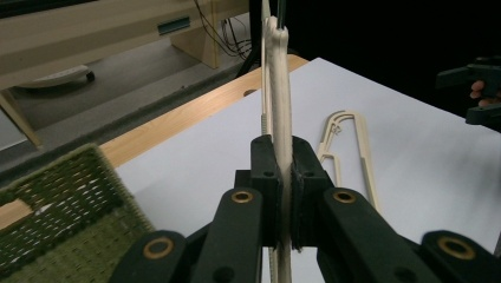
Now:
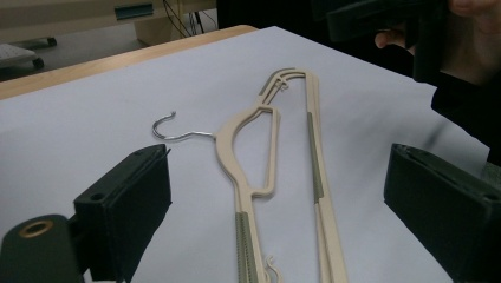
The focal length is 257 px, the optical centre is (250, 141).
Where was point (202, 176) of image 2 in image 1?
hidden
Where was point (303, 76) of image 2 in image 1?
[351, 117]
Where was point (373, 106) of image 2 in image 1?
[415, 146]
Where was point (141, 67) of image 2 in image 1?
[221, 116]
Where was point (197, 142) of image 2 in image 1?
hidden
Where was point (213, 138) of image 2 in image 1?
hidden
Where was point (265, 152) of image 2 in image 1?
hidden
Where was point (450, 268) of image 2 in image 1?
on the gripper
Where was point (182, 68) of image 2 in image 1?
[253, 115]
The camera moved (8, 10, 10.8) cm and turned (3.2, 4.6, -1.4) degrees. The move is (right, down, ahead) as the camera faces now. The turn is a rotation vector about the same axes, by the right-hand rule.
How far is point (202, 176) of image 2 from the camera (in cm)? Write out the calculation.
In image 1: hidden, so can't triangulate
Depth by eye ≈ 26.8 cm
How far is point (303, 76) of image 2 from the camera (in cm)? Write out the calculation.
In image 1: (351, 117)
Lens distortion: small
Without the rotation = (351, 117) rotated by (-3.2, -4.6, 1.4) degrees = (328, 134)
Shift in y = 134 - 76 = 58 px
Pixels from centre = 134 - 141 = -7 px
Depth = (focal length × move down - pixels from centre × move ahead) / shift = (257 × 10 - (-7) × 10.8) / 58 = (2570 - (-75.6)) / 58 = 2645.6 / 58 = 45.6 cm
